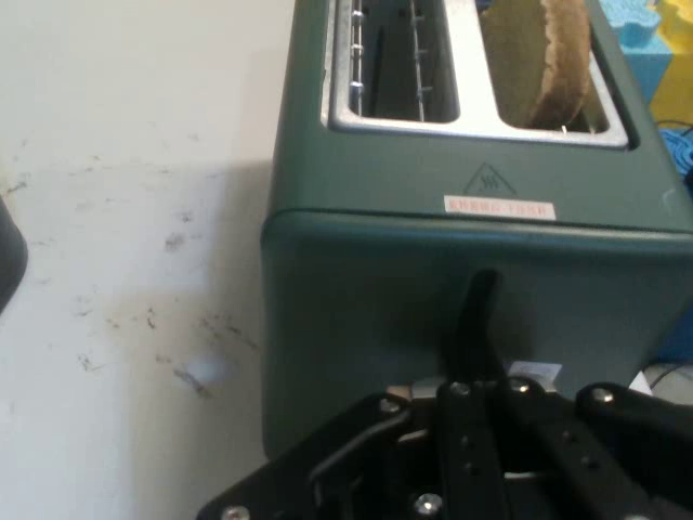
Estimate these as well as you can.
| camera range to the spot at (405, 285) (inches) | 7.2 |
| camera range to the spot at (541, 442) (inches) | 4.5 |
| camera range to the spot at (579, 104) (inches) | 8.4 |
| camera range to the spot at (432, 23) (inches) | 10.1 |
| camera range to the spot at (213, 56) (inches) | 19.4 |
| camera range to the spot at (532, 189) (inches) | 7.2 |
